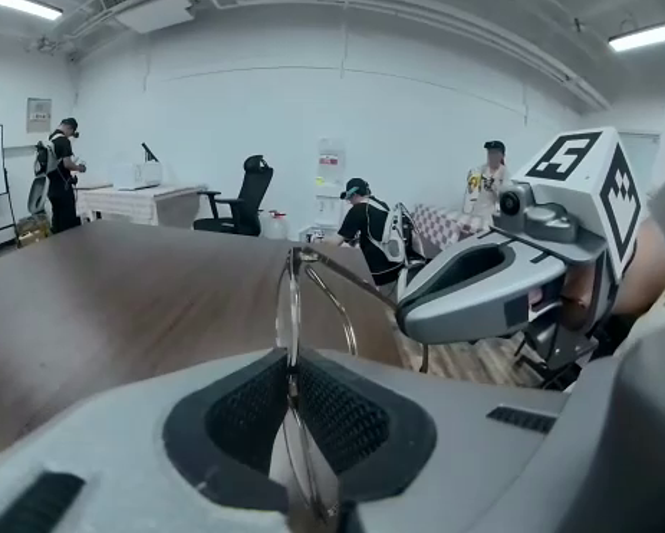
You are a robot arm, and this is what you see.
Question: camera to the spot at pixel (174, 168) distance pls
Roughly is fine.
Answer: 82 in

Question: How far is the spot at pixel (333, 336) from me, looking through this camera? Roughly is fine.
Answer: 15 in

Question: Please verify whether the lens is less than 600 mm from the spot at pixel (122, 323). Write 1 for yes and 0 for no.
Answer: 1

